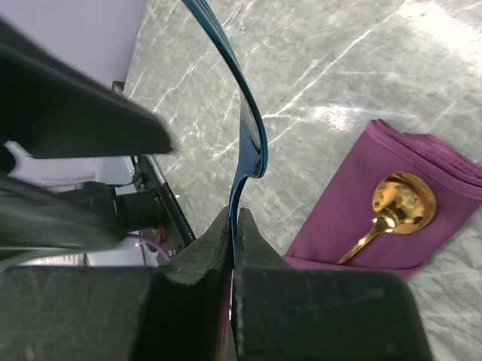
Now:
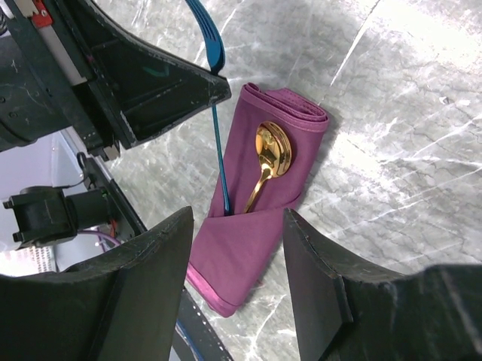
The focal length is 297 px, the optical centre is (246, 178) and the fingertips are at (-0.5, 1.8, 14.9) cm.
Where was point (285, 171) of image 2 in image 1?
[413, 231]
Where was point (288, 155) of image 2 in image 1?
[427, 216]
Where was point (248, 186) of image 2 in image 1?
[350, 235]
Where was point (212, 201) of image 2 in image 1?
[296, 238]
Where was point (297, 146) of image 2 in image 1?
[441, 208]
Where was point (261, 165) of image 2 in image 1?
[379, 217]
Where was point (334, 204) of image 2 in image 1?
[473, 283]
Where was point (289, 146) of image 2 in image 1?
[433, 207]
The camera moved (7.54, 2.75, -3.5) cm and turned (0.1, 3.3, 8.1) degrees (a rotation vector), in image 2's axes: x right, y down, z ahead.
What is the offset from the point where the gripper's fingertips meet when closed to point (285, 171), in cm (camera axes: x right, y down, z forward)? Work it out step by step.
In image 1: (413, 231)
Lens distortion: small
Without the rotation = (413, 231) rotated by (-0.1, -3.3, -8.1) degrees = (397, 208)
Disparity in x = 397 - 285 = 112 px
Pixels from centre = 397 - 246 = 151 px
Depth = (focal length * move right - pixels from centre * move ahead) / disparity = (297 * 7.54 - 151 * (-3.5)) / 112 = (2239.38 - (-528.5)) / 112 = 2767.88 / 112 = 24.7 cm
Right of the camera = (x - centre x) * depth / focal length = (285 - 246) * 24.7 / 297 = 3.2 cm
Down from the camera = (y - centre y) * depth / focal length = (171 - 178) * 24.7 / 297 = -0.6 cm
From the fingertips = (right, down, depth) - fingertips = (3.2, -0.6, 24.7) - (-0.5, 1.8, 14.9) = (3.7, -2.4, 9.8) cm
If I closed now, would that point be between the fingertips? no
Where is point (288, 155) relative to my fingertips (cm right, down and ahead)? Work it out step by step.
In image 1: (427, 216)
Lens distortion: small
Without the rotation = (427, 216) rotated by (-0.1, -3.3, -8.1) degrees = (408, 191)
Disparity in x = 408 - 288 = 120 px
Pixels from centre = 408 - 246 = 162 px
Depth = (focal length * move right - pixels from centre * move ahead) / disparity = (297 * 7.54 - 162 * (-3.5)) / 120 = (2239.38 - (-567)) / 120 = 2806.38 / 120 = 23.4 cm
Right of the camera = (x - centre x) * depth / focal length = (288 - 246) * 23.4 / 297 = 3.3 cm
Down from the camera = (y - centre y) * depth / focal length = (155 - 178) * 23.4 / 297 = -1.8 cm
From the fingertips = (right, down, depth) - fingertips = (3.3, -1.8, 23.4) - (-0.5, 1.8, 14.9) = (3.8, -3.6, 8.5) cm
If I closed now, would that point be between the fingertips? no
